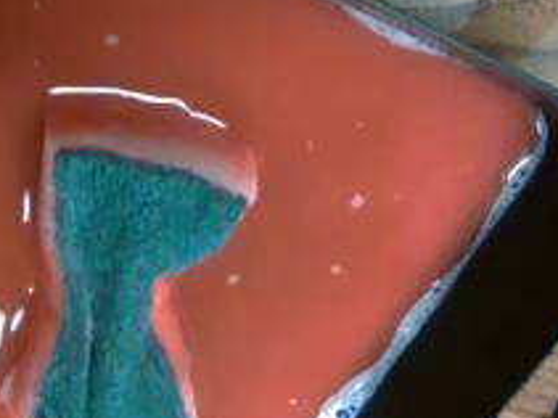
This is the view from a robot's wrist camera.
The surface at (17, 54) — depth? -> approx. 19.4 centimeters
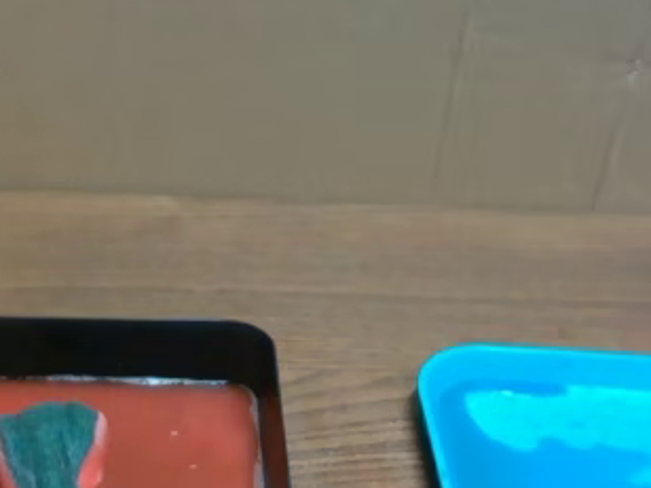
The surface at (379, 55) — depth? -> approx. 58.7 centimeters
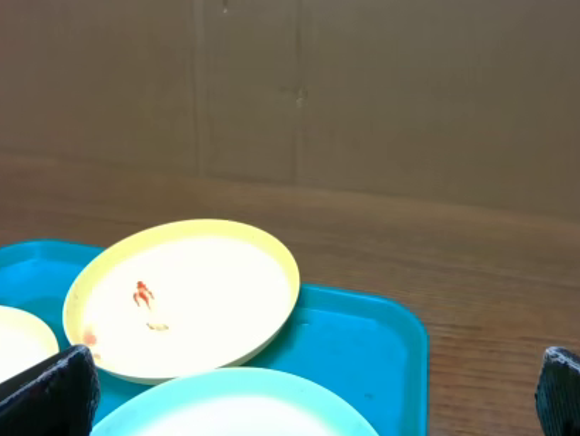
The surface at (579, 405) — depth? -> approx. 7.8 centimeters
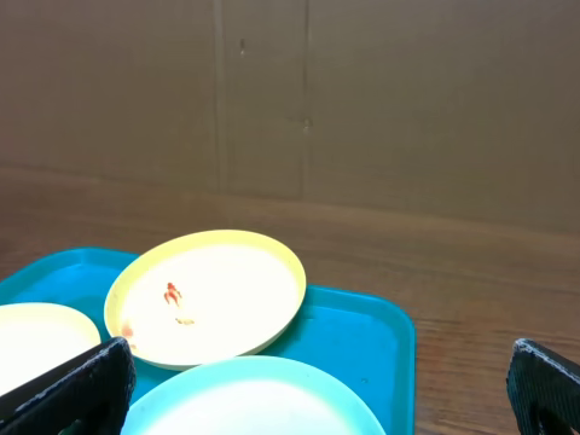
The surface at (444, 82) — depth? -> approx. 53.1 centimeters
